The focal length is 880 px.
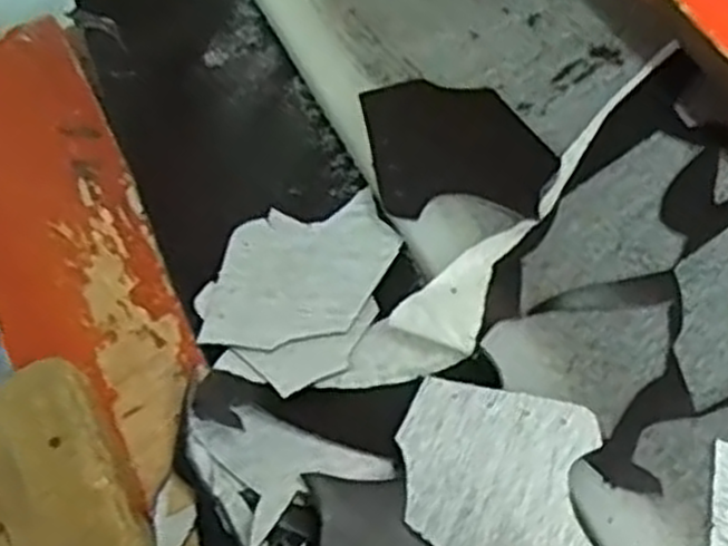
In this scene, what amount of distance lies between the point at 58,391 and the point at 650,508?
12.16 inches

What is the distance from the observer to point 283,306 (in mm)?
530

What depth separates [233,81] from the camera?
65.4cm

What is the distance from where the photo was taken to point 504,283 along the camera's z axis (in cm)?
48.6

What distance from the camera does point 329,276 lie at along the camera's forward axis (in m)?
0.54

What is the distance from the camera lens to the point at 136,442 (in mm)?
490

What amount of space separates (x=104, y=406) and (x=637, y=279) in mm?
303

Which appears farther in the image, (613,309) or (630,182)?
(630,182)

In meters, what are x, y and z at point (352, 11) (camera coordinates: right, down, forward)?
(-0.005, -0.173, 0.623)

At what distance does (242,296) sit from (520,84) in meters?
0.22

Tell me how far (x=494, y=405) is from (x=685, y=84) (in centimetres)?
23.5

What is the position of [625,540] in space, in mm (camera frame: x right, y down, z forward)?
(126, 129, 401)

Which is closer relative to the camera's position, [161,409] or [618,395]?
[618,395]

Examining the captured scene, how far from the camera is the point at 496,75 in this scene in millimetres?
570

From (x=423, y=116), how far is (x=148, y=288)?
0.648 ft

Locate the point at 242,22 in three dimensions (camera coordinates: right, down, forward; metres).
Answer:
(-0.086, -0.179, 0.687)

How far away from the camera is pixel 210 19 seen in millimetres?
683

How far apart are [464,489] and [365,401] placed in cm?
8.7

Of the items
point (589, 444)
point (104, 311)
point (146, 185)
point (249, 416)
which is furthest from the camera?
point (146, 185)

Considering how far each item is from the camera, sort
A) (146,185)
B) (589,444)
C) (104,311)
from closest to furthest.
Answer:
(589,444) → (104,311) → (146,185)

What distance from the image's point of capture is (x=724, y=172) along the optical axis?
0.50m

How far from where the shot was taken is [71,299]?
0.55 m

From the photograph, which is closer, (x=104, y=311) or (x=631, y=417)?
(x=631, y=417)
